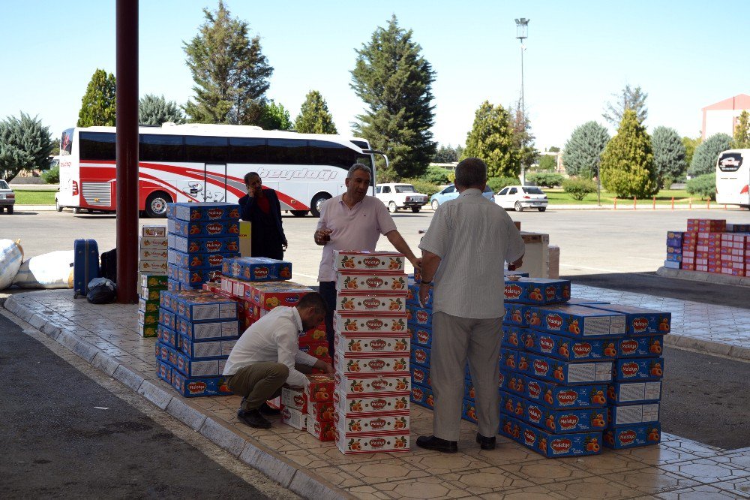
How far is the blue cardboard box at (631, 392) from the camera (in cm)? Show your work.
Endpoints: (607, 393), (661, 391)
Real size ≈ 39.5 cm
Apparent size = √((661 - 607)² + (393 - 391)²) = 54 px
Focal length ≈ 840 px
Depth = focal length × real size / apparent size = 840 × 39.5 / 54 = 614.4 cm
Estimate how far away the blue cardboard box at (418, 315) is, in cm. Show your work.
Endpoints: (407, 317), (432, 317)
Real size ≈ 20.6 cm
Apparent size = 432 - 407 = 25 px
Depth = focal length × real size / apparent size = 840 × 20.6 / 25 = 692.2 cm
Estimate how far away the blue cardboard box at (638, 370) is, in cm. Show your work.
Endpoints: (614, 370), (663, 368)
Real size ≈ 36.2 cm
Apparent size = √((663 - 614)² + (370 - 368)²) = 49 px
Depth = focal length × real size / apparent size = 840 × 36.2 / 49 = 620.6 cm
